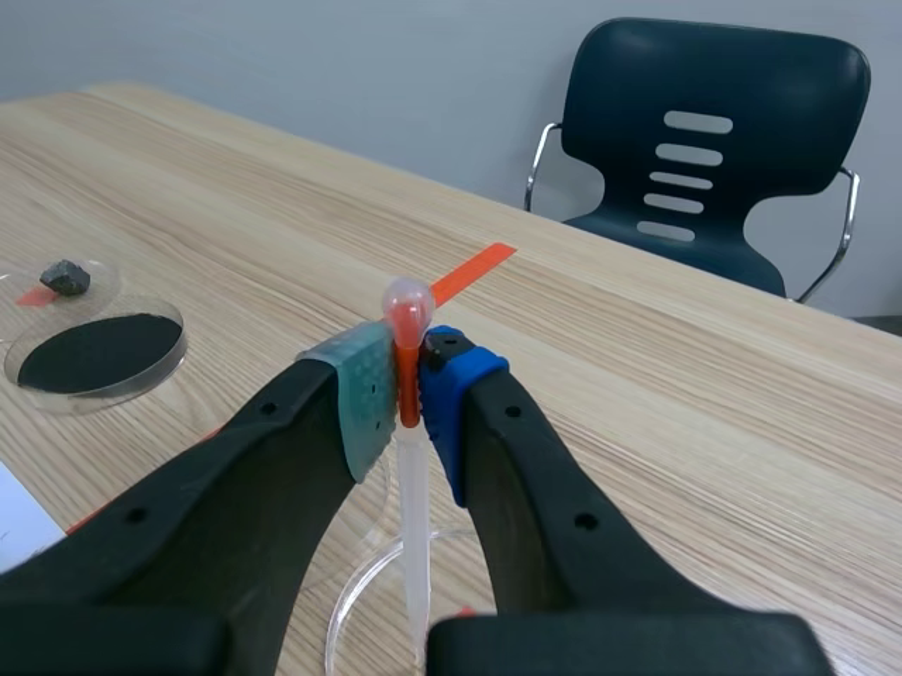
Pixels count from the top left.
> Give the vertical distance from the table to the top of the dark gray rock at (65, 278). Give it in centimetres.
It reaches 2.1 cm.
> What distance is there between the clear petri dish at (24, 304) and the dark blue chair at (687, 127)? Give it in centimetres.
Just about 94.5 cm.
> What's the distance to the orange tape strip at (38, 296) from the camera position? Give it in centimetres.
It's roughly 35.6 cm from the lens.
